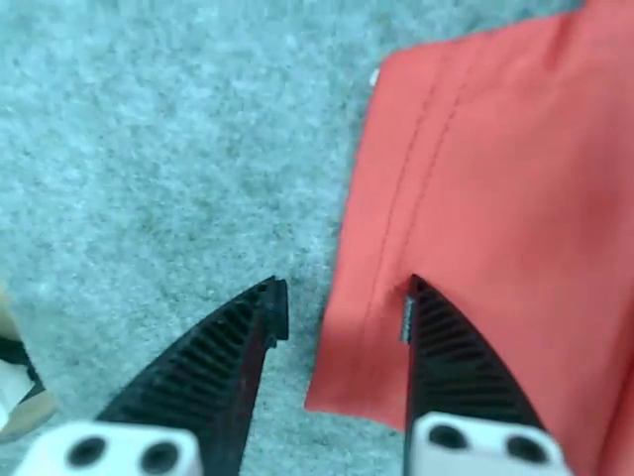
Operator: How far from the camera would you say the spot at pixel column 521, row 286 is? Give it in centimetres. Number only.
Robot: 12
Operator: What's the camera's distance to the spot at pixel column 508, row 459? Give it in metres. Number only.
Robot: 0.07
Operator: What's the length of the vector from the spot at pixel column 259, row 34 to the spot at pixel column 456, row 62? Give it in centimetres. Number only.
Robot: 4
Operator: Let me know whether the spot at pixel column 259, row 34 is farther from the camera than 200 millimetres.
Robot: no
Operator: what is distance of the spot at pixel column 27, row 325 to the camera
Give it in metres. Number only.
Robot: 0.15
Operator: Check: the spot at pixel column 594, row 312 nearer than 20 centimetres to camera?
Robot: yes
